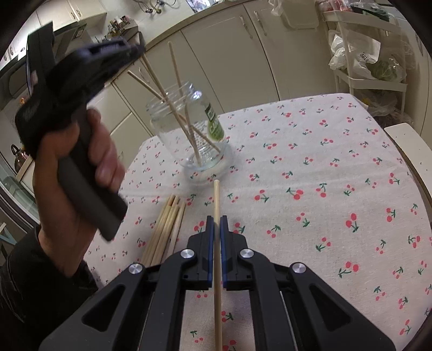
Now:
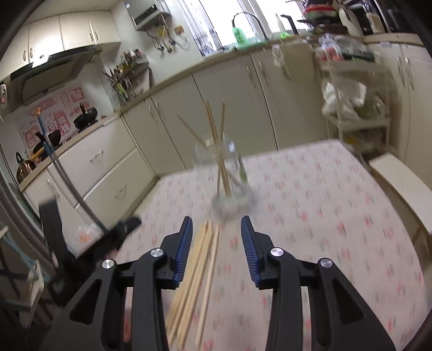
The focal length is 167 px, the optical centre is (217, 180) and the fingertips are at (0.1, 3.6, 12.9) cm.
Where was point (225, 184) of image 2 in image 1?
[193, 146]
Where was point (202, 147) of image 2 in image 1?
[159, 102]
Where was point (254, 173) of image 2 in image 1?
[239, 129]
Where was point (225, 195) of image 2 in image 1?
[196, 159]
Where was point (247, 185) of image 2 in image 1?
[227, 145]
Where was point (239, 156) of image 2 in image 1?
[208, 107]
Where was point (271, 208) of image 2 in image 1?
[254, 174]
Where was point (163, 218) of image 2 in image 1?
[136, 188]
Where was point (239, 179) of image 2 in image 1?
[210, 137]
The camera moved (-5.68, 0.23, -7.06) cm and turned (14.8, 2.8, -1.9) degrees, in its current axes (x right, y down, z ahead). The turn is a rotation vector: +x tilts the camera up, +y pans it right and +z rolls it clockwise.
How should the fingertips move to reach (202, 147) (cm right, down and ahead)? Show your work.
Same point in image 1: (159, 102)
Lens distortion: too large to triangulate
Depth ≈ 26.9 cm
Right of the camera ≈ -2.3 cm
Down from the camera ≈ -5.5 cm
Offset = (right, down, depth) - fingertips = (-2.3, -5.5, 26.9) - (0.1, 3.6, 12.9) = (-2.4, -9.1, 14.0) cm
Between the fingers? no
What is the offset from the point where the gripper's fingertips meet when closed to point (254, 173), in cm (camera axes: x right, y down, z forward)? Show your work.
Same point in image 1: (239, 129)
Lens distortion: small
Without the rotation = (239, 129) rotated by (-14.8, -2.8, 1.9) degrees = (231, 174)
Disparity in x = 231 - 254 = -23 px
Pixels from centre = 231 - 217 = 14 px
Depth = (focal length · move right - pixels from centre · move ahead) / disparity = (167 · (-5.68) - 14 · (-7.06)) / (-23) = (-948.56 - (-98.84)) / (-23) = -849.72 / (-23) = 36.9 cm
Right of the camera ≈ 8.4 cm
Down from the camera ≈ -1.7 cm
Offset = (right, down, depth) - fingertips = (8.4, -1.7, 36.9) - (0.1, 3.6, 12.9) = (8.3, -5.3, 24.0) cm
Between the fingers? no
